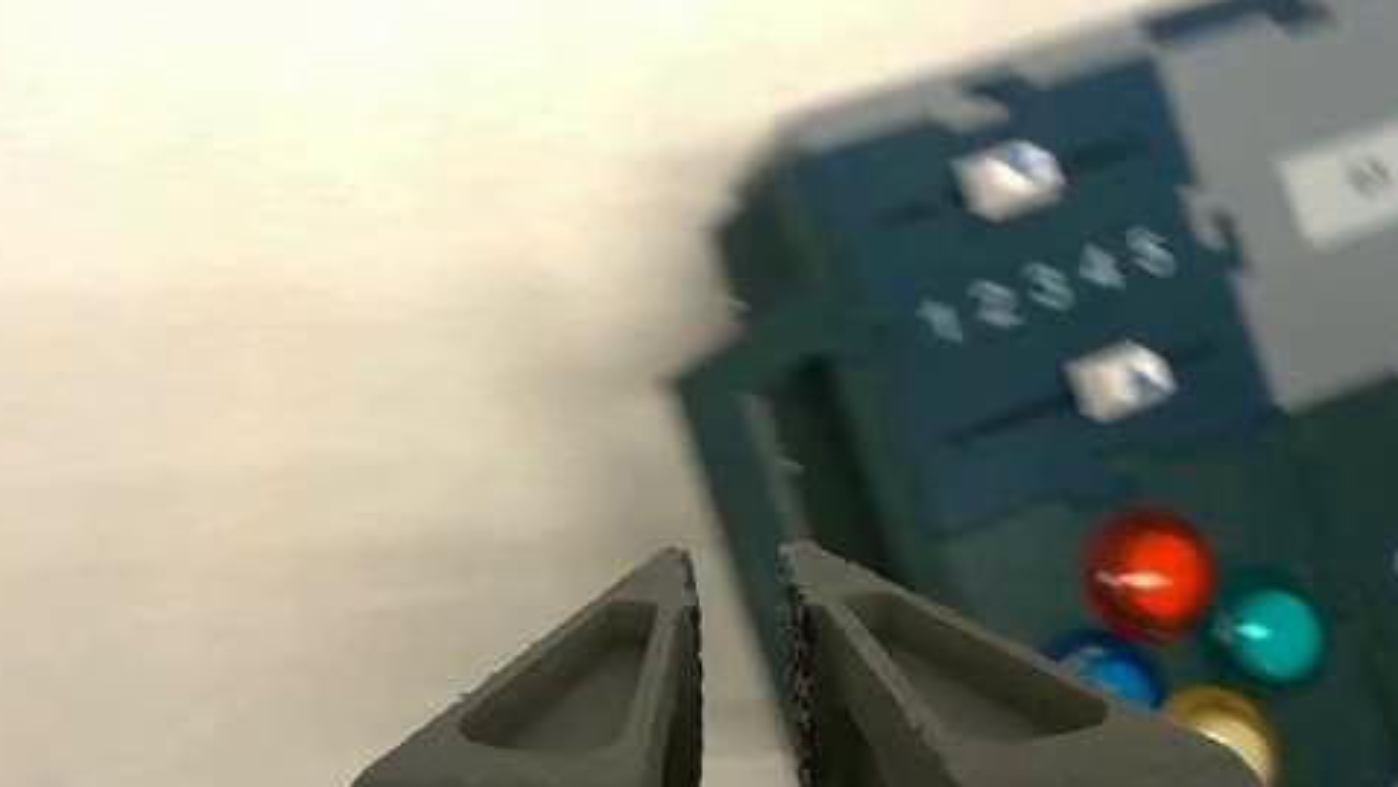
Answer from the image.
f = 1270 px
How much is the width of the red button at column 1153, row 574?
31 mm
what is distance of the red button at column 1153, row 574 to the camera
308 mm
